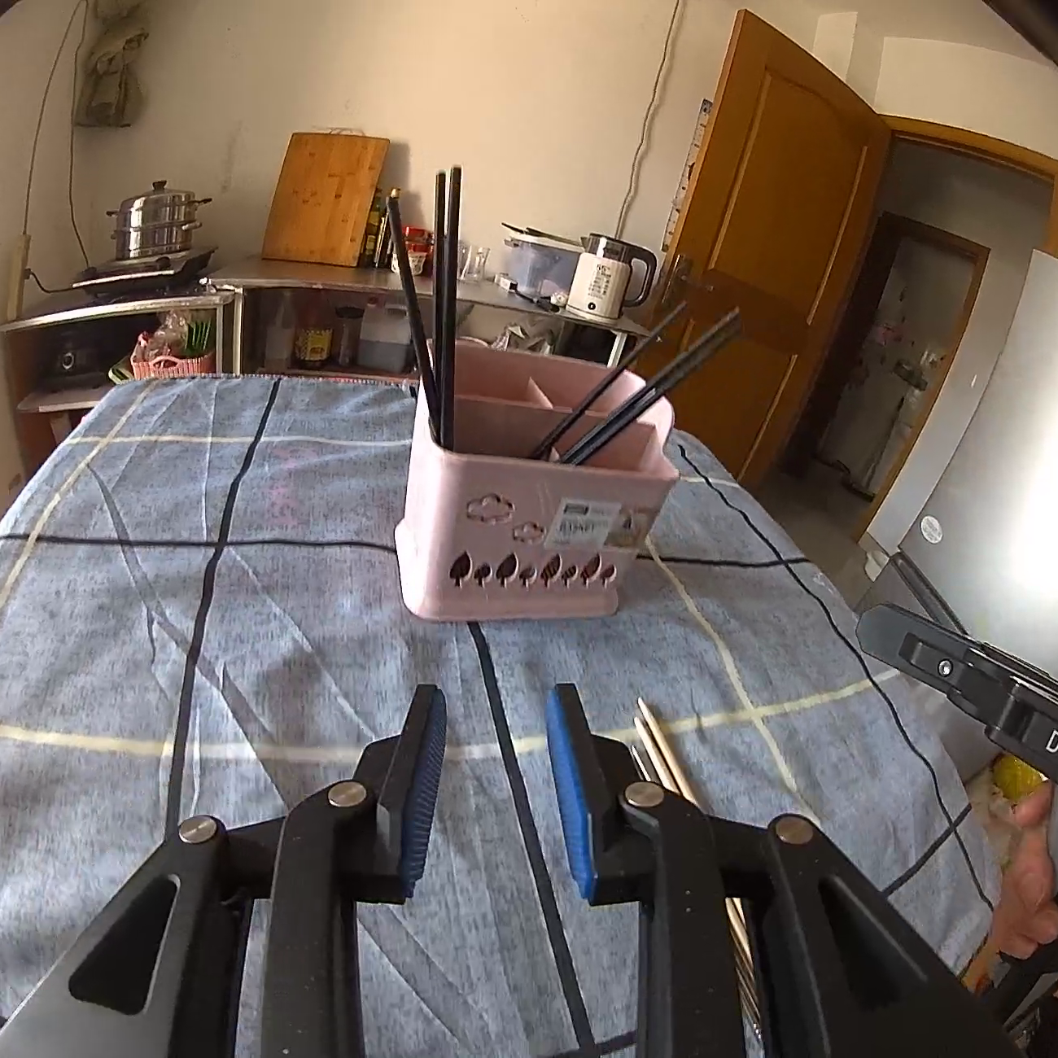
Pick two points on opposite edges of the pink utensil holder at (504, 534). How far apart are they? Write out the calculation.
True size ≈ 17.2 cm
Opposite edges: (518, 617), (561, 357)
Size in pixels = √((561 - 518)² + (617 - 357)²) = 264 px
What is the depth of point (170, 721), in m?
0.198
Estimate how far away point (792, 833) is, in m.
0.060
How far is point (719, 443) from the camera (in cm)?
168.6
